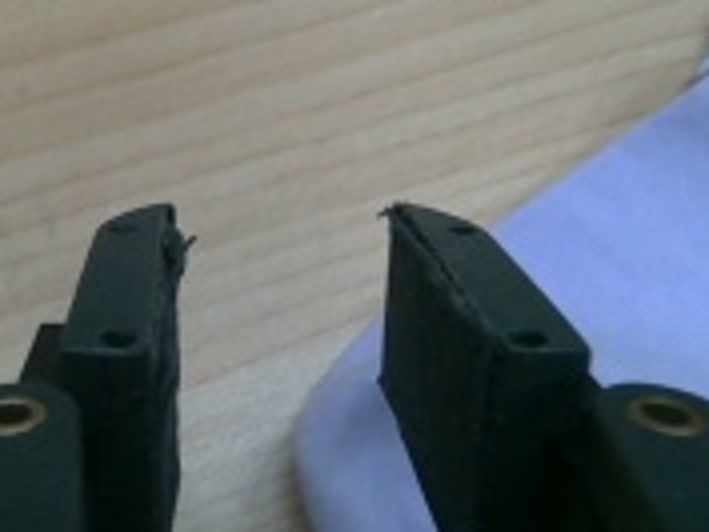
- At what distance from the camera does the spot at (558, 178) appear? No need to be exact.
- 0.18 metres
- Depth estimate for the spot at (450, 202), please. No need to be exact.
- 0.17 metres
- Give an estimate of the distance between the spot at (262, 130) and the spot at (558, 178). No need to be exact.
- 0.06 metres
- How far from the camera would you say the spot at (22, 238) is? No need to be exact.
- 0.15 metres
- I'd like the distance from the camera to the spot at (262, 130). No need to be exact.
- 0.17 metres
